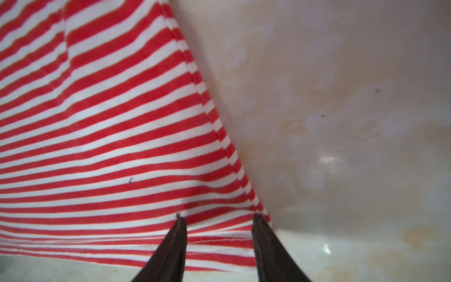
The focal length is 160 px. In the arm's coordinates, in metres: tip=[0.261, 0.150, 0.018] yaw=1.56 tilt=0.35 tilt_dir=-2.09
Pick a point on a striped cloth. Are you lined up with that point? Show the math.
Striped cloth: pixel (118, 153)
Where the gripper would land: (222, 214)
Gap right in the picture ≈ -0.068 m
Gap up in the picture ≈ 0.035 m
Picture right, in the arm's axes = (cos(yaw), sin(yaw)) = (cos(1.56), sin(1.56)) = (0.011, 1.000)
Picture up, in the arm's axes = (-sin(yaw), cos(yaw)) = (-1.000, 0.011)
Move = gap right × picture right + gap up × picture up = -0.068 × (0.011, 1.000) + 0.035 × (-1.000, 0.011) = (-0.036, -0.068) m
New position = tip + move = (0.261, 0.150) + (-0.036, -0.068) = (0.225, 0.082) m
Distance to move = √((-0.036)² + (-0.068)²) = 0.077 m
Lined up (within 0.02 m)? 0.077 ≥ 0.02, so no
